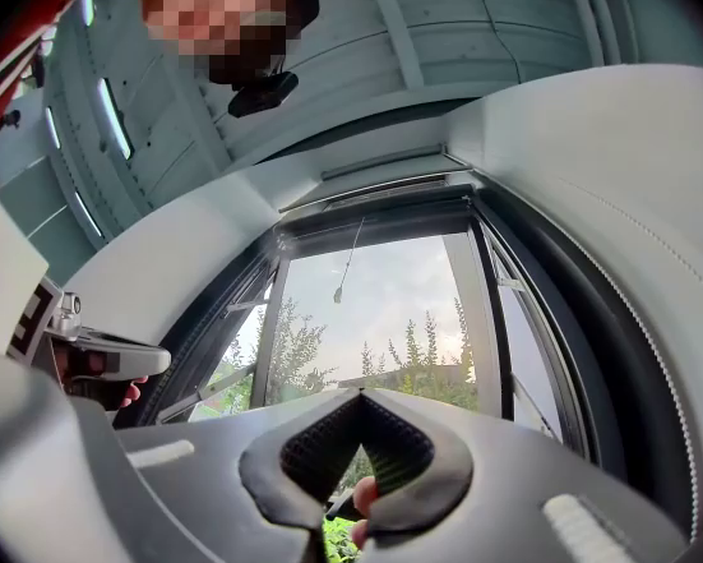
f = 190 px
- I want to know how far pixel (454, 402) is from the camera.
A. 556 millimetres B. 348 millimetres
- B
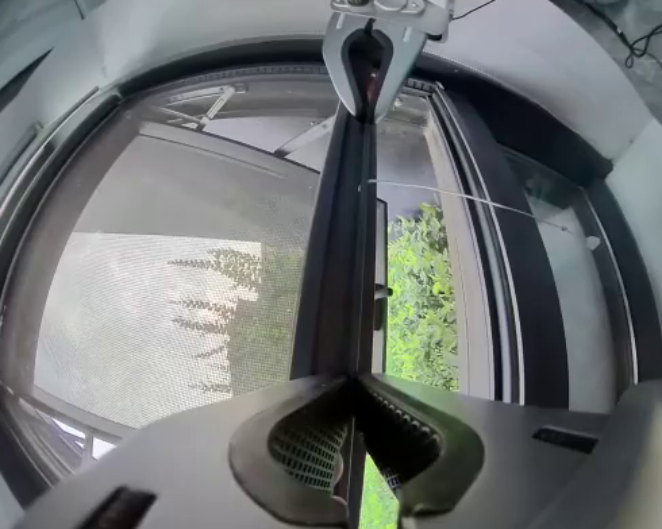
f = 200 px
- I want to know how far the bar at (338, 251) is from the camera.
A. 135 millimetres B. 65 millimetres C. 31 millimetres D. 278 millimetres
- A
